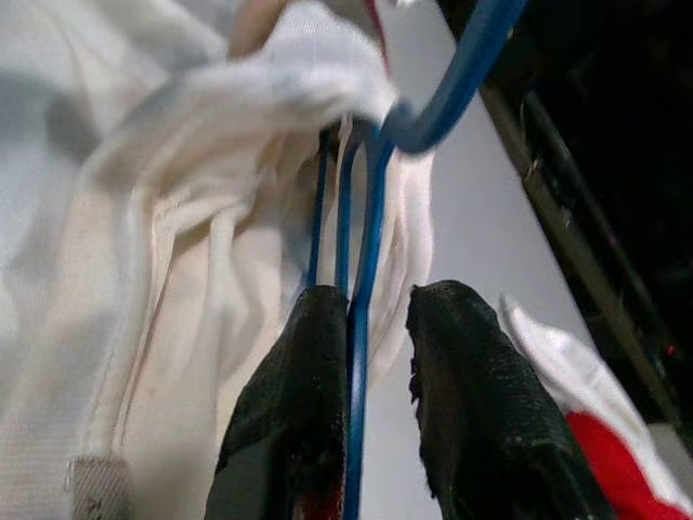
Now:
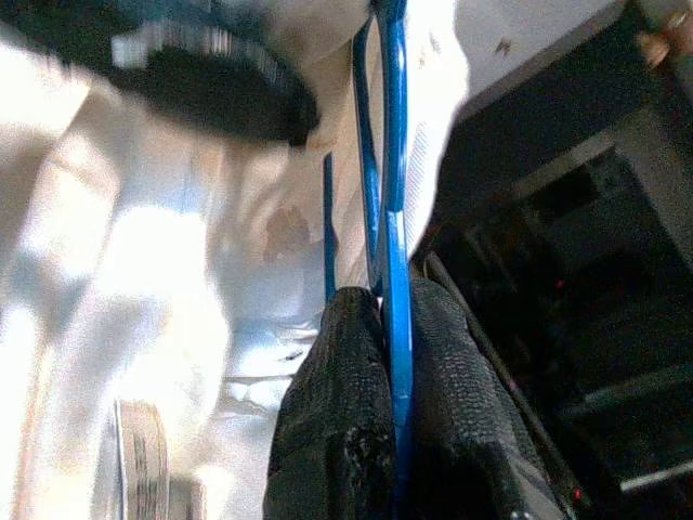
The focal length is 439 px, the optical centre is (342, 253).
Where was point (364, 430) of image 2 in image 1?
on the gripper
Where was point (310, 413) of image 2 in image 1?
on the gripper
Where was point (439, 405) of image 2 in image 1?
on the gripper
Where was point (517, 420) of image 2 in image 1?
on the gripper
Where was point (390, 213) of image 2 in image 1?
moved
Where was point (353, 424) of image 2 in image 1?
on the gripper
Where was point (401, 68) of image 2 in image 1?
moved
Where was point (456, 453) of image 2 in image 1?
on the gripper
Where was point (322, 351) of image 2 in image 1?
on the gripper
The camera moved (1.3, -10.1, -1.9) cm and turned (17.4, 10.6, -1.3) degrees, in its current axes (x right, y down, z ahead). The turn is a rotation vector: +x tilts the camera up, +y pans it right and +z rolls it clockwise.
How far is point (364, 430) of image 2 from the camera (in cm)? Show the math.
Same point in image 1: it moves with the camera, so can't triangulate
Depth by eye ≈ 5.7 cm
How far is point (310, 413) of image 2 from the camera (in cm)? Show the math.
Same point in image 1: it moves with the camera, so can't triangulate
Depth by eye ≈ 6.0 cm
